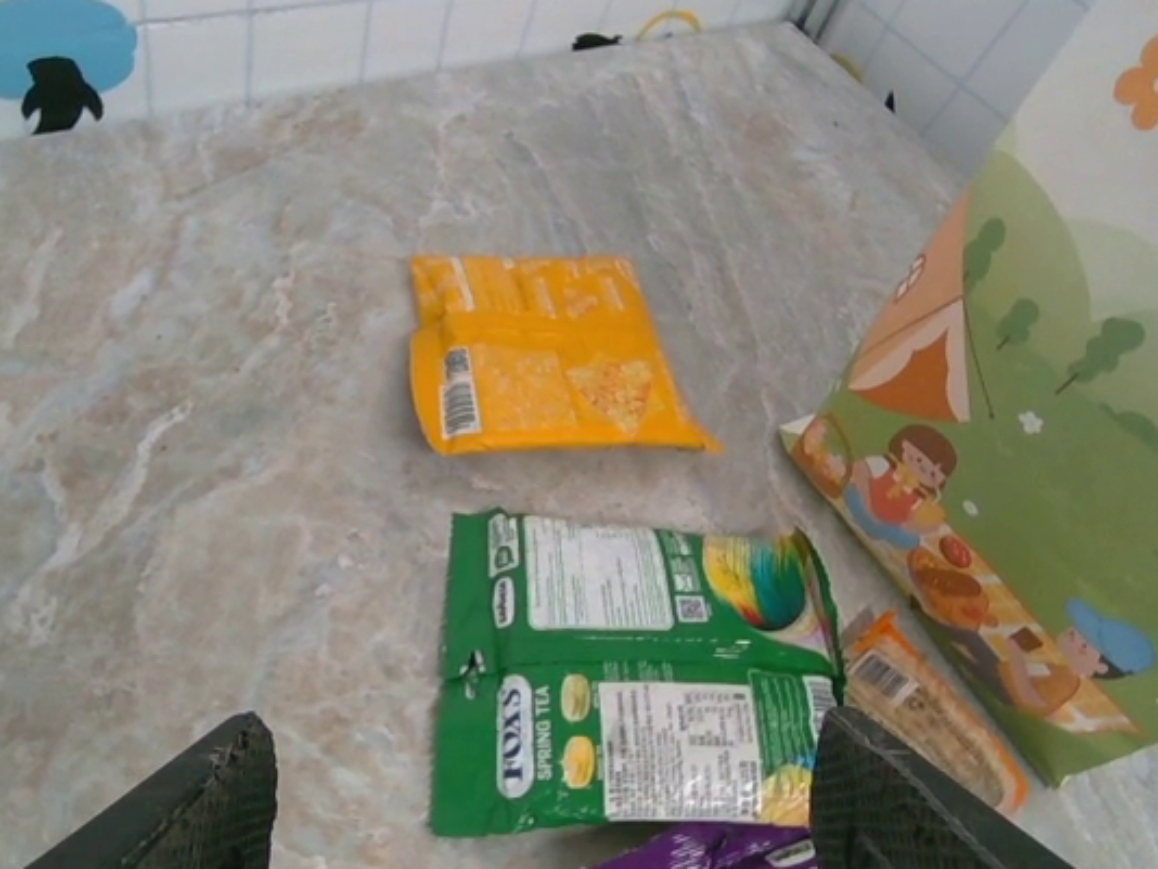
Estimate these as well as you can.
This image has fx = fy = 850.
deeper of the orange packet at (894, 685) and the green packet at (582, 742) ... orange packet
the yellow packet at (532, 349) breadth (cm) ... 12.4
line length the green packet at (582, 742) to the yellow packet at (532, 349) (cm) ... 18.8
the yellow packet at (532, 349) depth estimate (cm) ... 41.1
